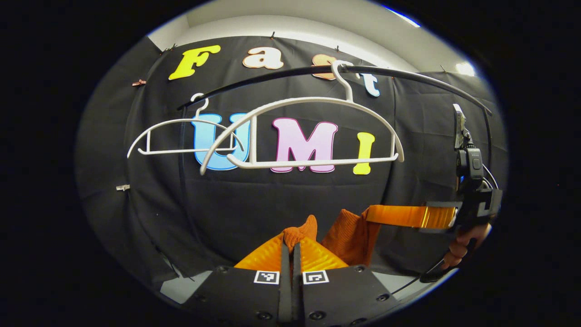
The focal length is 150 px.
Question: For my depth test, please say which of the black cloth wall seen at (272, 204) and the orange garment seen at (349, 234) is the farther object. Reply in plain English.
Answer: Of the two, the black cloth wall seen at (272, 204) and the orange garment seen at (349, 234), the farther is the black cloth wall.

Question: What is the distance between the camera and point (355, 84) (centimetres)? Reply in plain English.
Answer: The estimated depth of point (355, 84) from the camera is 71.1 cm.

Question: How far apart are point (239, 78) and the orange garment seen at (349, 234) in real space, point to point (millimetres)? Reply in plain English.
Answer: As the crow flies, point (239, 78) to the orange garment seen at (349, 234) is 834 mm.

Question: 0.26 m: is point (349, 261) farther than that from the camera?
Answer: Nope.

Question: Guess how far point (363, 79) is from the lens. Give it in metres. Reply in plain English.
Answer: The estimated depth of point (363, 79) from the camera is 0.714 m.

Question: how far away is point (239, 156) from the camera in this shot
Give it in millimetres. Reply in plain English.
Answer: The depth of point (239, 156) is 611 mm.

